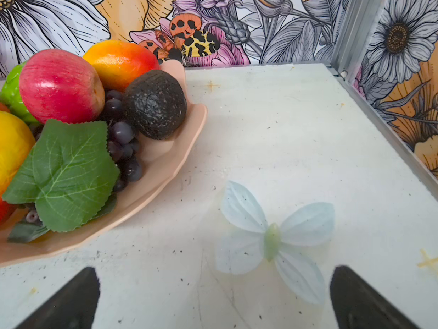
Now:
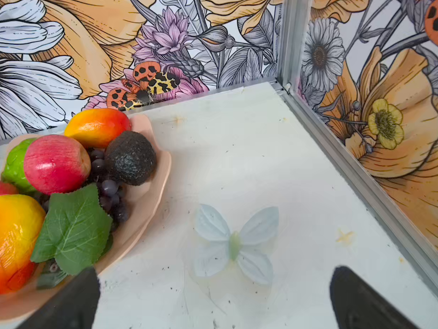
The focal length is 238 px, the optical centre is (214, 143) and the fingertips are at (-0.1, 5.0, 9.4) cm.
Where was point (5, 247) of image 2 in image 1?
out of view
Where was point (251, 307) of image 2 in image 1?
out of view
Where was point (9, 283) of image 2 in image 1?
out of view
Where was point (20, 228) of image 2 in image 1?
out of view
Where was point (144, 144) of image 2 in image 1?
[174, 87]
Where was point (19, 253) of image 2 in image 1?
out of view
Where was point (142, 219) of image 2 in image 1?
[157, 181]
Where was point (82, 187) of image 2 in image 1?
[88, 122]
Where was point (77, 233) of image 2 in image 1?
[70, 177]
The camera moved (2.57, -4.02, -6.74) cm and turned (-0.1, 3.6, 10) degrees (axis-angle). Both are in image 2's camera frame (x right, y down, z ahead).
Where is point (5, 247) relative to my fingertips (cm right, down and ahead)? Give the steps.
Match in image 1: out of view, so can't triangulate
Depth by eye ≈ 20.6 cm
Right of the camera ≈ -18.1 cm
Down from the camera ≈ 8.3 cm
Offset = (right, down, depth) - fingertips = (-18.1, 8.3, 20.6) - (-0.1, 5.0, 9.4) = (-18.0, 3.3, 11.2) cm
Between the fingers? no
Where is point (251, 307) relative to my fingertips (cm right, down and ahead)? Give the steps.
Match in image 1: out of view, so can't triangulate
Depth by eye ≈ 23.1 cm
Right of the camera ≈ 3.5 cm
Down from the camera ≈ 14.8 cm
Offset = (right, down, depth) - fingertips = (3.5, 14.8, 23.1) - (-0.1, 5.0, 9.4) = (3.6, 9.8, 13.7) cm
Between the fingers? no
